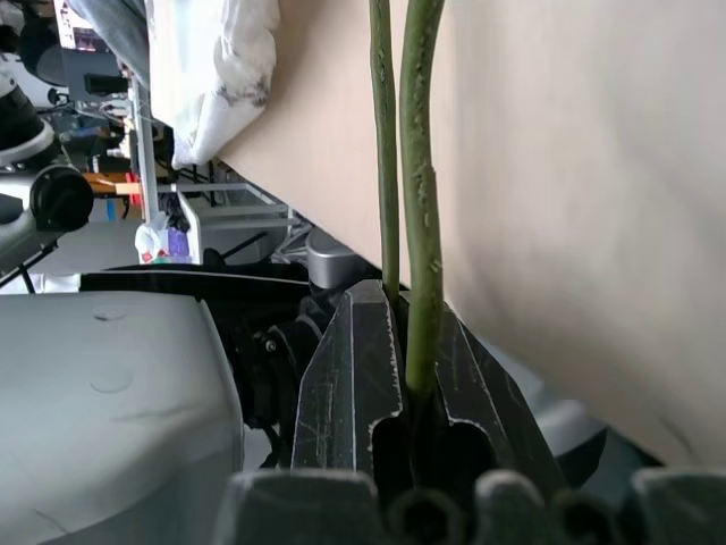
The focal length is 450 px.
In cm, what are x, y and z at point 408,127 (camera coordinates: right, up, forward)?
(0.8, 2.1, 6.6)

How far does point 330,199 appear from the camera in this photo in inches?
6.23

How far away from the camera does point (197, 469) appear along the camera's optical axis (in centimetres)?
21.6

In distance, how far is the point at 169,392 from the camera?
0.742 ft

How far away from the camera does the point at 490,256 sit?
0.095 metres

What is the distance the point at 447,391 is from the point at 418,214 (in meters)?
0.025

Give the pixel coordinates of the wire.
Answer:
[423,170]

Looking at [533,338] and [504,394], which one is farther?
[533,338]

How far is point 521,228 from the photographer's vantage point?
0.287 ft

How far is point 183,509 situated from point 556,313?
0.207m

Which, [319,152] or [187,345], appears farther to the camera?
[187,345]

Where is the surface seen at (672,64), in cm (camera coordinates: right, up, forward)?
(4.4, 2.9, 6.2)

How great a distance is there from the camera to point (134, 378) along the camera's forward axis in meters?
0.227

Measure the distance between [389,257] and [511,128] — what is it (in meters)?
0.034

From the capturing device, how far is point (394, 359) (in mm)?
65

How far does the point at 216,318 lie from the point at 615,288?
27.4cm

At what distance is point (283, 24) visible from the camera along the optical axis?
0.175 meters

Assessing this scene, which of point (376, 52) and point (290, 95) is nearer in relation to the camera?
point (376, 52)
